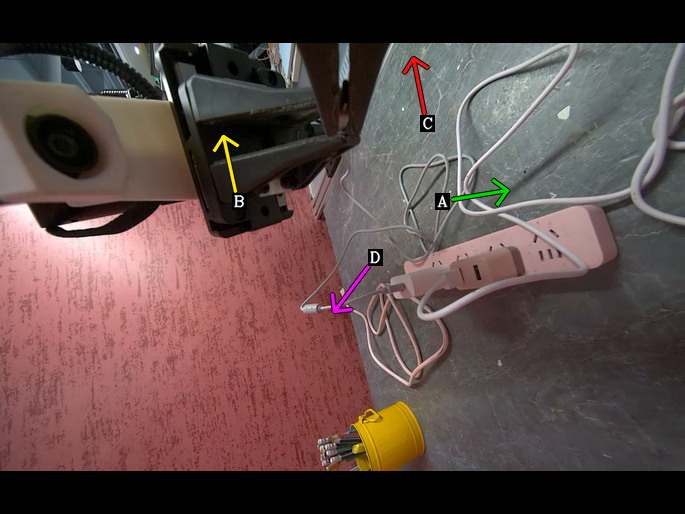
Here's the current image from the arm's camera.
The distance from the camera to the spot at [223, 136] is 137 millimeters.
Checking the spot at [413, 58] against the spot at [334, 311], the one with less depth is the spot at [413, 58].
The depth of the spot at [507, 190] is 242 millimeters.
